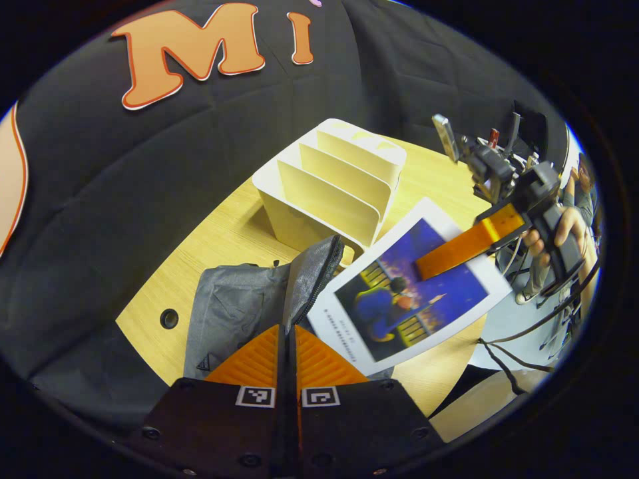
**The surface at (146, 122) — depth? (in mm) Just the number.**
217

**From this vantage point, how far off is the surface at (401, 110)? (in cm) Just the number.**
103.0

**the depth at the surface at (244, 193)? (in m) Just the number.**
0.597

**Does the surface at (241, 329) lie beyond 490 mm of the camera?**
no

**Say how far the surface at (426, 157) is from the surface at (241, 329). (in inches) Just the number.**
36.9

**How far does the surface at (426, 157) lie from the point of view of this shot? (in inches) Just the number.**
30.1

